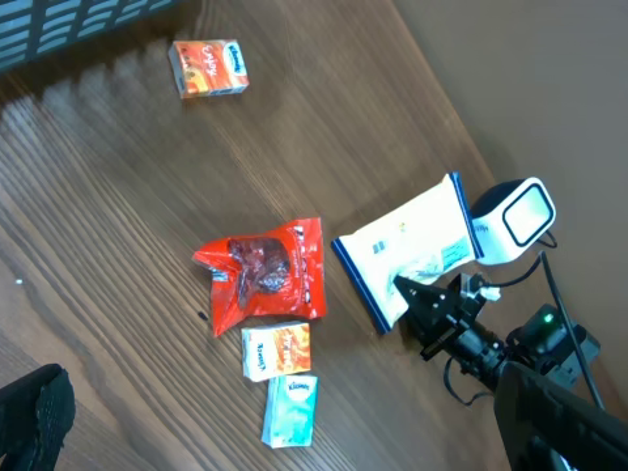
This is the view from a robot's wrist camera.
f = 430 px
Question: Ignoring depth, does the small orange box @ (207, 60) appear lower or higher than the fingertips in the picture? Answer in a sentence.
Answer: In the picture, the small orange box @ (207, 60) appears higher than the fingertips.

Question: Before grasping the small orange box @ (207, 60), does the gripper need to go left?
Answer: yes

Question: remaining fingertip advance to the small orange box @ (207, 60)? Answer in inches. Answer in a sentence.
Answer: The approach depth from the fingertips to the small orange box @ (207, 60) is about 15.8in.

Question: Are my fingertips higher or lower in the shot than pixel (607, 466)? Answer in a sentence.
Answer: In the shot, the fingertips appear higher than pixel (607, 466).

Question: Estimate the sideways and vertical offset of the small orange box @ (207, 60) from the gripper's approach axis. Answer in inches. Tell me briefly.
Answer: You'd move 3.1in to the left and 1.7in up.

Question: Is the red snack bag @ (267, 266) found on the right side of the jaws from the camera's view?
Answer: no

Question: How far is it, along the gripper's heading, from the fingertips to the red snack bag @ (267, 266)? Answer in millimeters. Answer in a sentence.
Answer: Ignoring sideways offset, the red snack bag @ (267, 266) is ahead of the fingertips along the gripper's axis by 298mm.

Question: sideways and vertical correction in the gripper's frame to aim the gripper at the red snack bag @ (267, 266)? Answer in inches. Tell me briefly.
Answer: Shift 0.7in to the left and 5.6in down.

